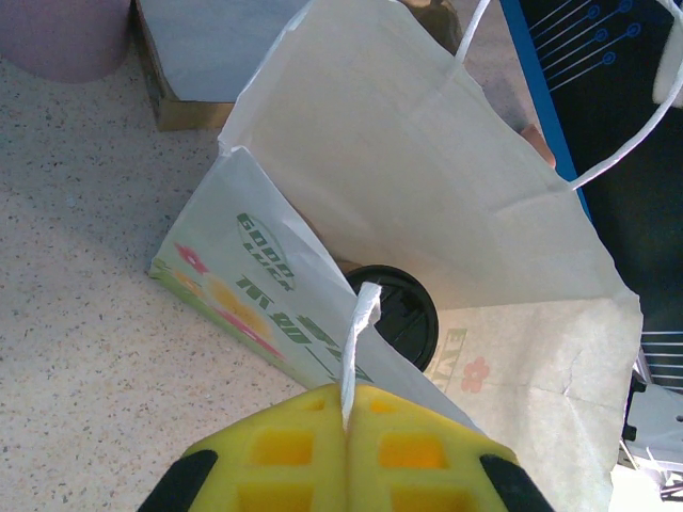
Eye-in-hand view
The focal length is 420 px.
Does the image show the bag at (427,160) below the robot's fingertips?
no
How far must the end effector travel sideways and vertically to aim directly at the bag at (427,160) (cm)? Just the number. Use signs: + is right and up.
[+4.6, +1.2]
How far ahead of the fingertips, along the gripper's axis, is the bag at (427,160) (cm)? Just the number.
17.5
